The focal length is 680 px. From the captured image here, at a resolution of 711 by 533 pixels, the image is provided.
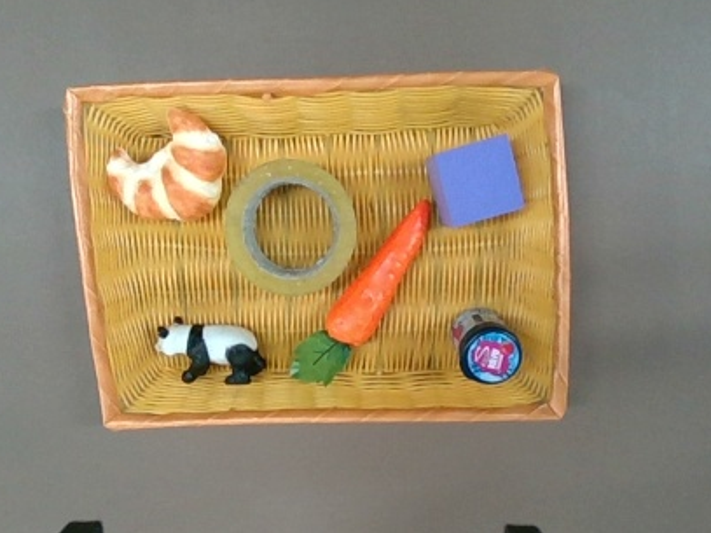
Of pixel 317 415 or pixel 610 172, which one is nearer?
pixel 317 415

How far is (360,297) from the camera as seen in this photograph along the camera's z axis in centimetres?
58.2

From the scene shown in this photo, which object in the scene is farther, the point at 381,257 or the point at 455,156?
the point at 381,257

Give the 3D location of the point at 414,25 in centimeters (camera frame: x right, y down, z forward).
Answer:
(5.1, -20.8, 60.0)

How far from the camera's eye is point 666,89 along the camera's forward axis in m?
0.60

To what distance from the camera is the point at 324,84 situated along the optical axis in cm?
54.4

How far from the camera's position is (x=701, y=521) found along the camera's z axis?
2.089 feet

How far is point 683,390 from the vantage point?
0.63 meters

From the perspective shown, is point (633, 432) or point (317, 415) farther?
point (633, 432)

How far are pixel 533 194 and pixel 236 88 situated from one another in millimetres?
257

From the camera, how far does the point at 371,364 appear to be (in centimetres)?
61.9

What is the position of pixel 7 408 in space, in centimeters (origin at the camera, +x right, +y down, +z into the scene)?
(-33.0, 13.4, 62.6)

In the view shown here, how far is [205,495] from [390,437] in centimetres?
18.6

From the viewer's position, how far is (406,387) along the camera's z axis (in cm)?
59.9

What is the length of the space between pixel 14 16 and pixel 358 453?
0.50 metres

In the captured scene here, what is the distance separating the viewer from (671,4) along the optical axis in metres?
0.60

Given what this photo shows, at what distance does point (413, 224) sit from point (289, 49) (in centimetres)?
18.8
